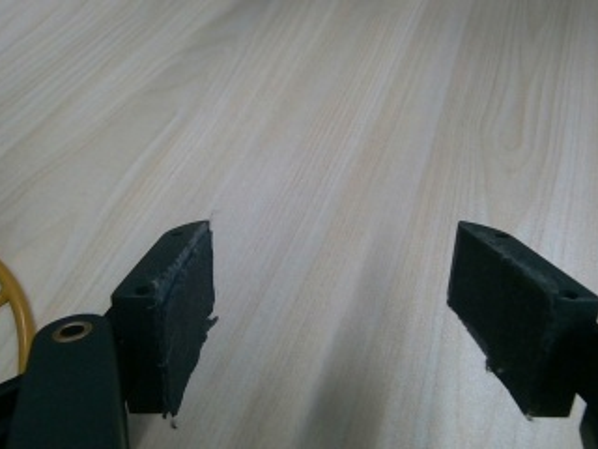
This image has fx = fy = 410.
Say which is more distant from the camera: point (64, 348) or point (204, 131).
Point (204, 131)
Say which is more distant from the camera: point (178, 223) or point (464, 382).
Point (178, 223)
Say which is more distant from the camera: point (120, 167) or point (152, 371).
Point (120, 167)
